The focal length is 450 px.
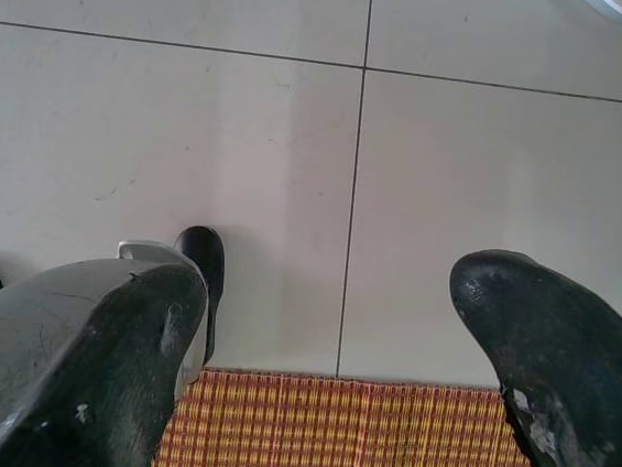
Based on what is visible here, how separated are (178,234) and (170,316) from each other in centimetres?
57.3

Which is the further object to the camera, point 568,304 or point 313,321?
point 313,321

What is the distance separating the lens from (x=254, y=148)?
2.054 ft

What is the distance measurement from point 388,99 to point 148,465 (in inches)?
24.99

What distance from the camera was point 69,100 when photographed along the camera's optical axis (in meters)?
0.59

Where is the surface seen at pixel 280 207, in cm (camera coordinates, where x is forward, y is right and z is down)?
(64.1, -4.4, -3.8)

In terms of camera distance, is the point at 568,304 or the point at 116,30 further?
the point at 116,30

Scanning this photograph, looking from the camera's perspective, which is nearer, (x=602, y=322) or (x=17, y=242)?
(x=602, y=322)

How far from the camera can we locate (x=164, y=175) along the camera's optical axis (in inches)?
24.26

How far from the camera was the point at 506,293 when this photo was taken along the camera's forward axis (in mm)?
83

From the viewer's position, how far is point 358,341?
2.186 feet

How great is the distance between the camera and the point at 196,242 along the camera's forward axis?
61.0 centimetres

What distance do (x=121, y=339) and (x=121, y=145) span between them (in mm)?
604

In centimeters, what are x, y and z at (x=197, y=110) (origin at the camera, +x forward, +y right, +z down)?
(60.8, -15.7, -17.1)

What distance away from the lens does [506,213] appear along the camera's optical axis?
0.69 metres

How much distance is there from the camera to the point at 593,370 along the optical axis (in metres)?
0.06

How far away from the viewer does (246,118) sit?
618 millimetres

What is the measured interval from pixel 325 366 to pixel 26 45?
0.61m

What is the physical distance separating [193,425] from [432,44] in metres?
0.65

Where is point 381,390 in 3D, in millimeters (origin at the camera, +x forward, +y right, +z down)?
(678, 108, 239)

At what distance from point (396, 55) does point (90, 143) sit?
447 millimetres
